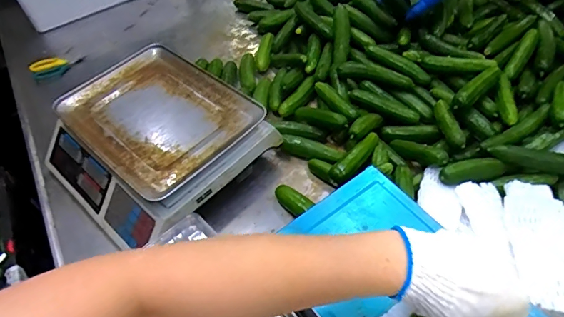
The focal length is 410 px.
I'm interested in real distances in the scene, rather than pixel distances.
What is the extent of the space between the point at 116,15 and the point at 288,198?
850 millimetres

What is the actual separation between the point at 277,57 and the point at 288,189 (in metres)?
0.35

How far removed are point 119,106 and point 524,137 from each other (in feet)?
2.29

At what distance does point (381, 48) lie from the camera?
0.82 m

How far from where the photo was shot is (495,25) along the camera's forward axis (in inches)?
32.08

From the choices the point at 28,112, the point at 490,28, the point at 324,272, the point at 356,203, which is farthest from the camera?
the point at 28,112

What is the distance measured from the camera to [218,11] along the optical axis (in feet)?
3.48

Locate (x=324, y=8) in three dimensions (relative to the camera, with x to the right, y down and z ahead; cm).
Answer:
(9.7, -34.2, 93.0)

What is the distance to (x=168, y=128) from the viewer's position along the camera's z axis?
0.68 metres

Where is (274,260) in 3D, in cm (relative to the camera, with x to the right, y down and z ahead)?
(-0.5, 7.2, 28.8)

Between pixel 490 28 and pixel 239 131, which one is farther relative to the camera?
pixel 490 28

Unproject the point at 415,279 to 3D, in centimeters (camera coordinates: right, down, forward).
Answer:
(9.4, 8.5, 28.7)

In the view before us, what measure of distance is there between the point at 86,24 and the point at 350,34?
2.429 feet

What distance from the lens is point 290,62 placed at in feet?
2.89

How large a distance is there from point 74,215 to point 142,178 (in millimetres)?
175

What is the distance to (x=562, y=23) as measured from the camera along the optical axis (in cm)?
82.3

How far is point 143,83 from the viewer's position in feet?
2.47

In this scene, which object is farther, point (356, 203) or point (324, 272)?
point (356, 203)

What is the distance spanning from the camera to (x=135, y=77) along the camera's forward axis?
0.76 metres

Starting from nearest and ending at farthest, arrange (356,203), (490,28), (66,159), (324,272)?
1. (324,272)
2. (356,203)
3. (66,159)
4. (490,28)

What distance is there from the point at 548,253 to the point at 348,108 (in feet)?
1.24

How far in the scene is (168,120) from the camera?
2.279 ft

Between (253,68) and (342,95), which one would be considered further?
(253,68)
